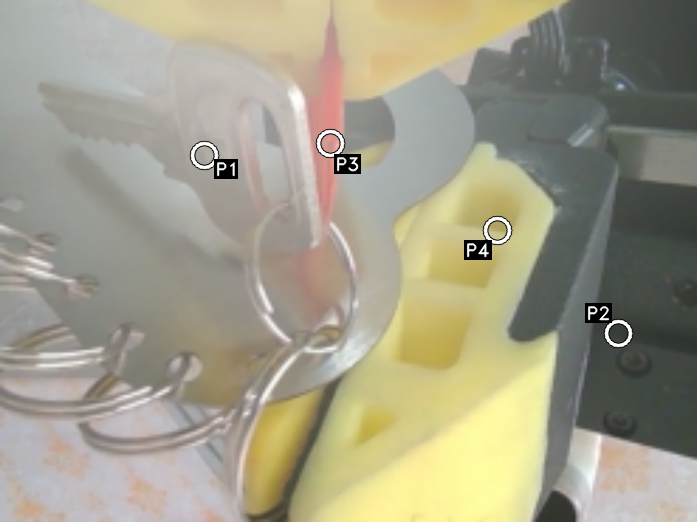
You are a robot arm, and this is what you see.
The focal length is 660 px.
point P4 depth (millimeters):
97
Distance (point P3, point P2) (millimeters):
81
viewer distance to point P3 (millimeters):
80
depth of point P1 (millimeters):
83
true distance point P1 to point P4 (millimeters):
43
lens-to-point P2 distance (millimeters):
132
